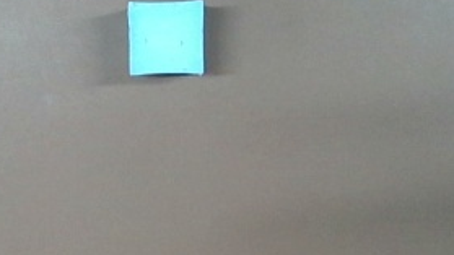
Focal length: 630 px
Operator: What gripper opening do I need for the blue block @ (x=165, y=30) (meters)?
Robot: roughly 0.060 m
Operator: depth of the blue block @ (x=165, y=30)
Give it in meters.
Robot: roughly 0.511 m
